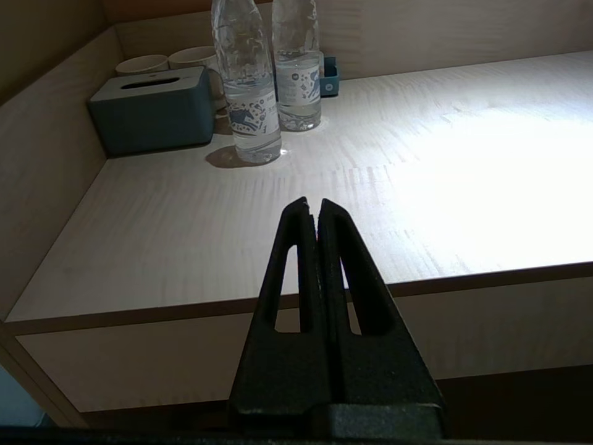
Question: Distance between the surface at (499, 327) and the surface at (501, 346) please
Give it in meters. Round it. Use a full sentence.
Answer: The 3D distance between the surface at (499, 327) and the surface at (501, 346) comes to 0.03 m.

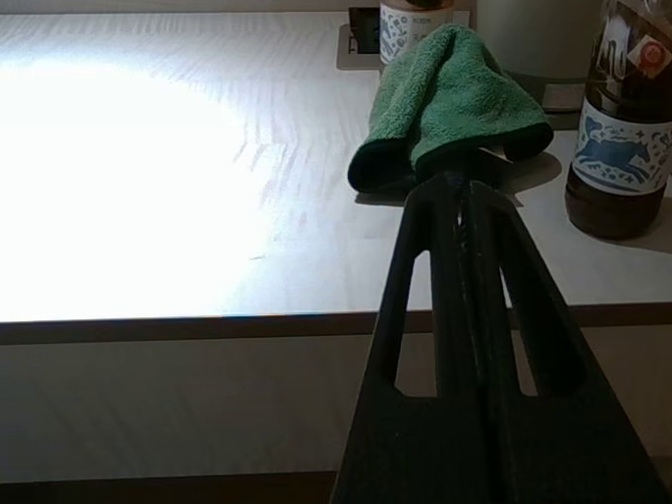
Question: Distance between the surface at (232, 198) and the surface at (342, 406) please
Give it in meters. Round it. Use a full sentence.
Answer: The 3D distance between the surface at (232, 198) and the surface at (342, 406) comes to 0.17 m.

